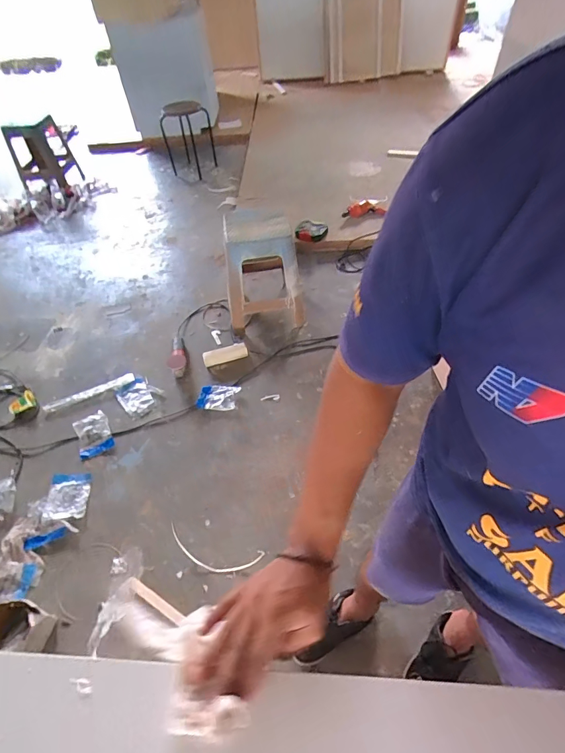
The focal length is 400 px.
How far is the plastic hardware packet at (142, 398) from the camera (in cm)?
173.9
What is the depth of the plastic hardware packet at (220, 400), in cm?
169.2
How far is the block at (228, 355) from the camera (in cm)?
184.1
